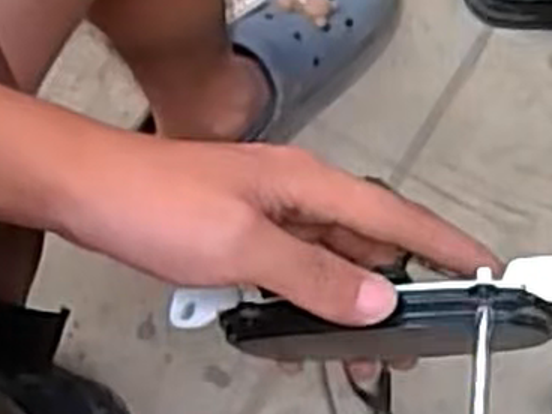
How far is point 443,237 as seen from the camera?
0.36 meters

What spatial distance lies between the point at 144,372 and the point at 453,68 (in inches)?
13.22

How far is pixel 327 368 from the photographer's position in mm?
782

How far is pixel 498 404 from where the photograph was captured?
0.77 m

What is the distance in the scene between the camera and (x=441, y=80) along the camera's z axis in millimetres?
827

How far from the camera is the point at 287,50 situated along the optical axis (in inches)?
30.27

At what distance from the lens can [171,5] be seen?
553 millimetres

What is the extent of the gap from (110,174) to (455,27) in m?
0.55

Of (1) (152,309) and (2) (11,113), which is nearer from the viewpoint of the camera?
(2) (11,113)

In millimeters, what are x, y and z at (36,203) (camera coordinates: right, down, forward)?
(-79, -1, 357)

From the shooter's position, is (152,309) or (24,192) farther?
(152,309)

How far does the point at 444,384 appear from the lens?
776 mm

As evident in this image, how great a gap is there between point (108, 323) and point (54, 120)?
17.98 inches

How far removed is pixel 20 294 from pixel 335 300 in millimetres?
225

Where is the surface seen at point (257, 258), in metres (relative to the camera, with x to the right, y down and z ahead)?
(-0.006, 0.016, 0.338)

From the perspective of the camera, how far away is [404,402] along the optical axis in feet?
2.50

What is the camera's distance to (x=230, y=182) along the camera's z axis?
346 millimetres

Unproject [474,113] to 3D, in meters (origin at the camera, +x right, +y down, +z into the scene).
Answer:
(0.157, -0.074, 0.818)

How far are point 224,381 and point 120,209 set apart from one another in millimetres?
461

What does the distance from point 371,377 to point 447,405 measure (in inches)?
2.40
